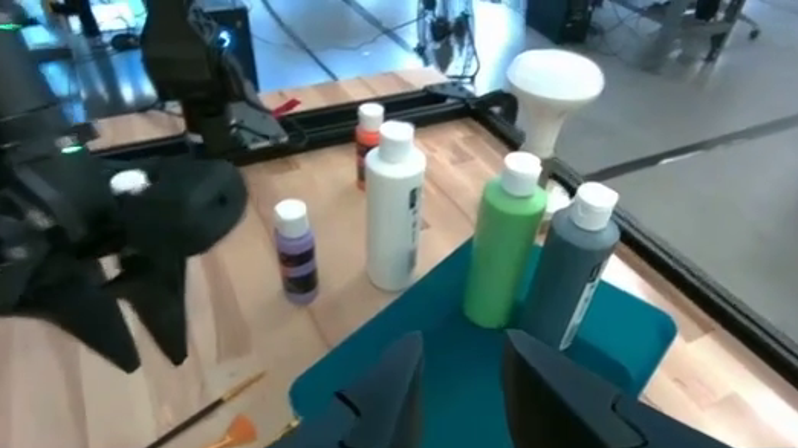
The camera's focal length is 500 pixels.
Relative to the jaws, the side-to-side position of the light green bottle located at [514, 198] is 5.5 cm right.
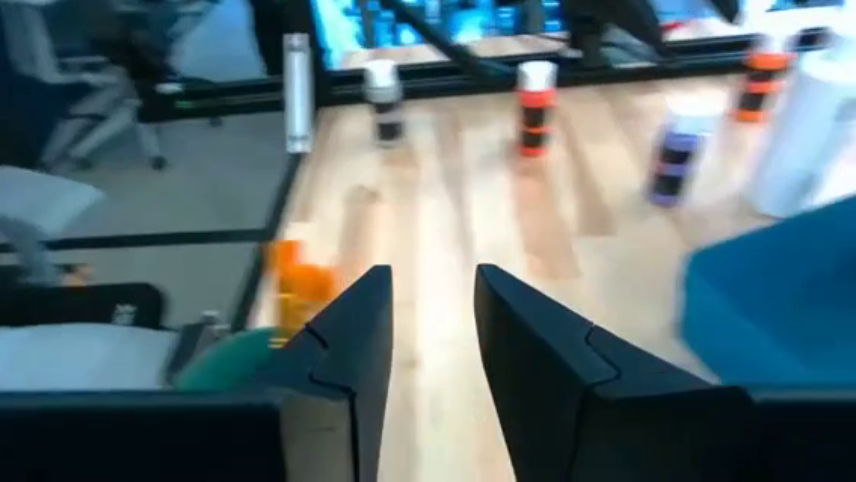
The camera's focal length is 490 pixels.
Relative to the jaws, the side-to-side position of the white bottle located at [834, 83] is 30.2 cm right.
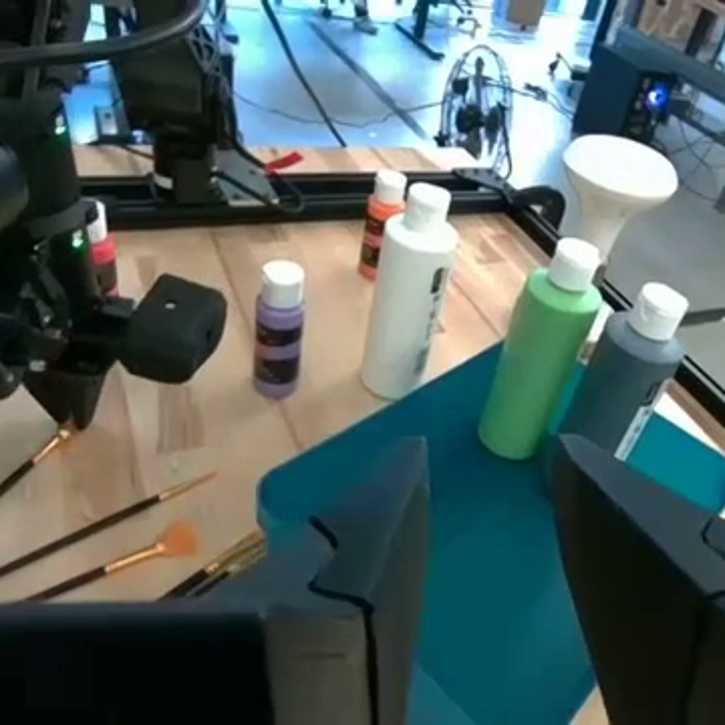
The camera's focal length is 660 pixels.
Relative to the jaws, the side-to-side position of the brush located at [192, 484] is 16.5 cm left.
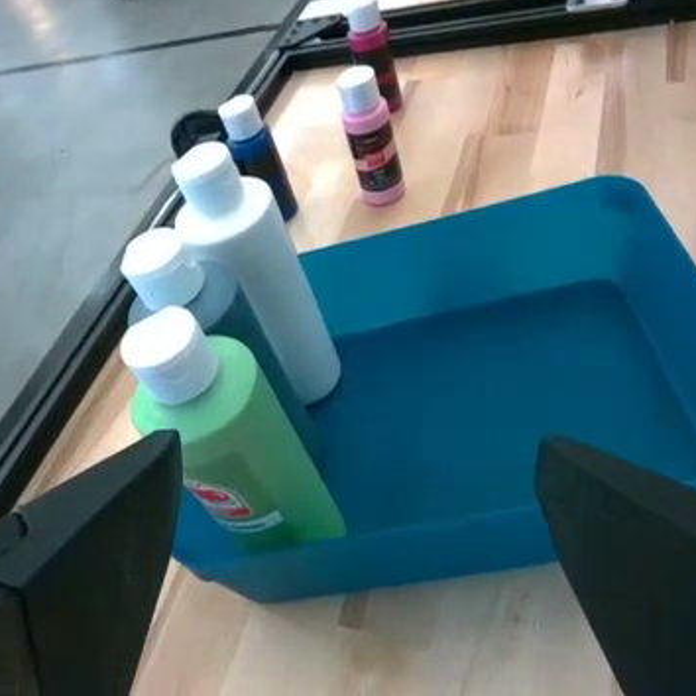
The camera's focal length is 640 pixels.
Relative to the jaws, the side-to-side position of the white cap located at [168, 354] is 5.4 cm left.
